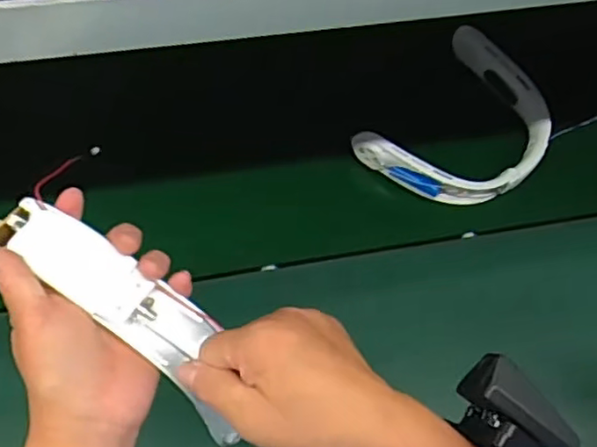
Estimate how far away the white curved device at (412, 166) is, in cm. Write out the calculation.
Edges: (512, 60), (394, 182)
Real span ~ 23.3 cm
Span in pixels = sqrt((512 - 394)**2 + (182 - 60)**2) = 170 px
Focal length ~ 640 px
Distance = focal length * real span / span in pixels = 640 * 23.3 / 170 = 87.7 cm
